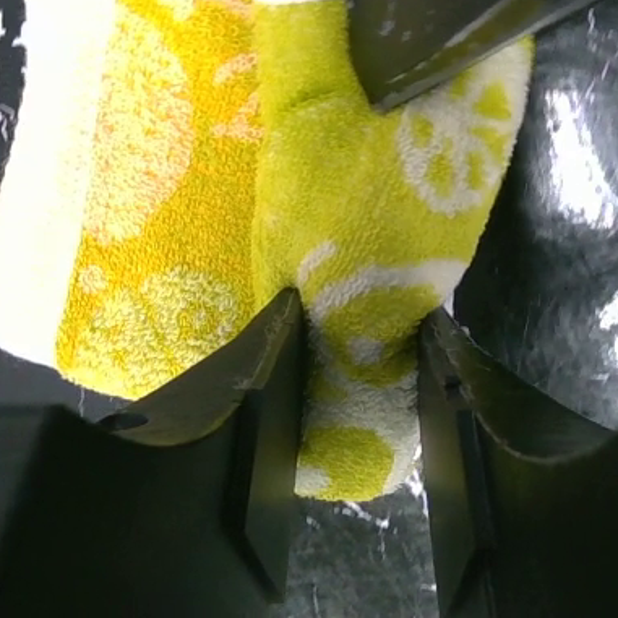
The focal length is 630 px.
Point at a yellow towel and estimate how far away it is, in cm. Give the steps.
Position in the image: (174, 164)
Edge pixels: (24, 89), (481, 231)
Size in the image = sqrt((481 - 24)^2 + (231 - 89)^2) = 479 px
Real size ≈ 10.3 cm
Distance from the camera = focal length * real size / size in the image = 630 * 10.3 / 479 = 13.5 cm
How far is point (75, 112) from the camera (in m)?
0.14
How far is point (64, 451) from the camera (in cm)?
3.4
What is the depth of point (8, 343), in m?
0.15
